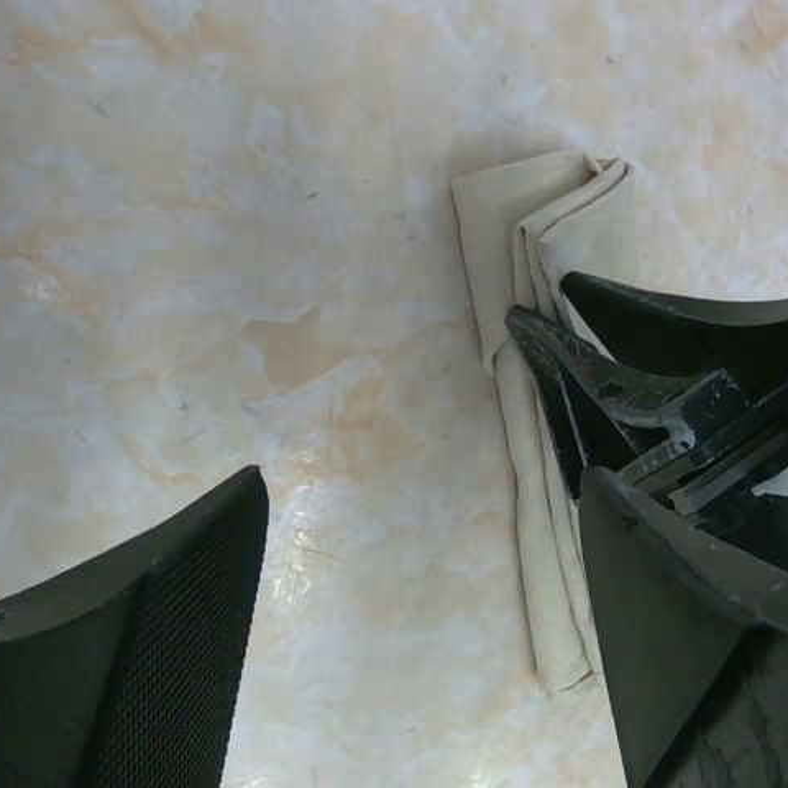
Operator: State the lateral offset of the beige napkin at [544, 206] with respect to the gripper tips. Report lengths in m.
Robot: For the beige napkin at [544, 206]: 0.049 meters right.
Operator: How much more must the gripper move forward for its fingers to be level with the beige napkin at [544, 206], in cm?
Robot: Something like 16.7 centimeters.
